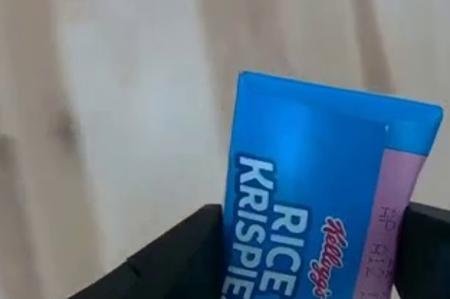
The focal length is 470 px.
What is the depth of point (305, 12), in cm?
27.9
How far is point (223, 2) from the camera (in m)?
0.279
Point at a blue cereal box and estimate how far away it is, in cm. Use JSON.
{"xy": [331, 145], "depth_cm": 9.2}
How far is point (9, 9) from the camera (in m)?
0.281
